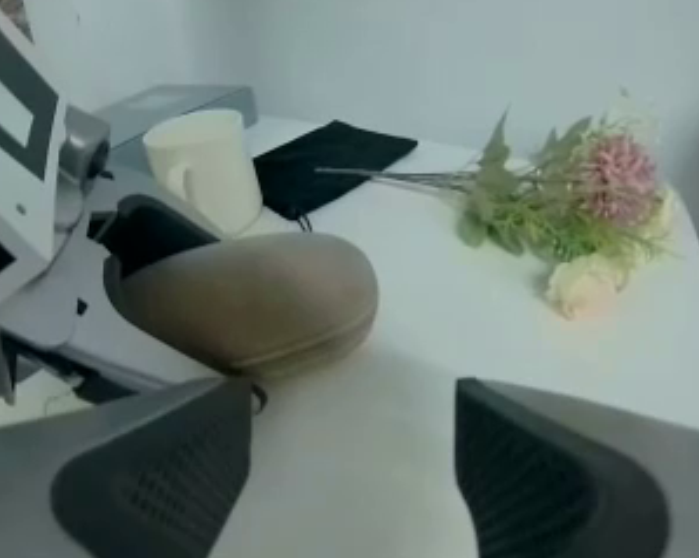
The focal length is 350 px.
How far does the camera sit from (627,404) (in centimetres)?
17.3

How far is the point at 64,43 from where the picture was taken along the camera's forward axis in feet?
1.345

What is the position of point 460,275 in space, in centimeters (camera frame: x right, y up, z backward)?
(8.2, 0.1, -25.6)

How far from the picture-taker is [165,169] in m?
0.241

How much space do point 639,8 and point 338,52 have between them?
0.393m

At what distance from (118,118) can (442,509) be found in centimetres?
55.8

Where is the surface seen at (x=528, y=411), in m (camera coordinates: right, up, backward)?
(0.040, -0.031, -0.075)

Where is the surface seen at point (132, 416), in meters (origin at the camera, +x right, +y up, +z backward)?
(-0.045, -0.031, -0.068)

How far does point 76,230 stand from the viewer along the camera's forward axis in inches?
4.68

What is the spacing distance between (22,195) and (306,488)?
166 mm

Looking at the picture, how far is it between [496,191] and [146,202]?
0.244 meters

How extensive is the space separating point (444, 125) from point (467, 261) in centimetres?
26.6

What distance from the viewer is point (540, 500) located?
0.217 ft

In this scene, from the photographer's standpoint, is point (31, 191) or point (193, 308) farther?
point (193, 308)

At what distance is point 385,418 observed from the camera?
187mm

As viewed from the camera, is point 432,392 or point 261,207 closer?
point 432,392

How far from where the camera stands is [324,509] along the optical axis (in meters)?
0.157

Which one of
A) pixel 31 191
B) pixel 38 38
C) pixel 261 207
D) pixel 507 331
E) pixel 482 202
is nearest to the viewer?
pixel 31 191

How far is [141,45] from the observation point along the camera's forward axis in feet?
1.700

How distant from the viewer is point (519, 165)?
0.375 meters

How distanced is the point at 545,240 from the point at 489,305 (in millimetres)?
65

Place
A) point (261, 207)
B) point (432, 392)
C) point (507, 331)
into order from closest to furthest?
point (432, 392), point (507, 331), point (261, 207)
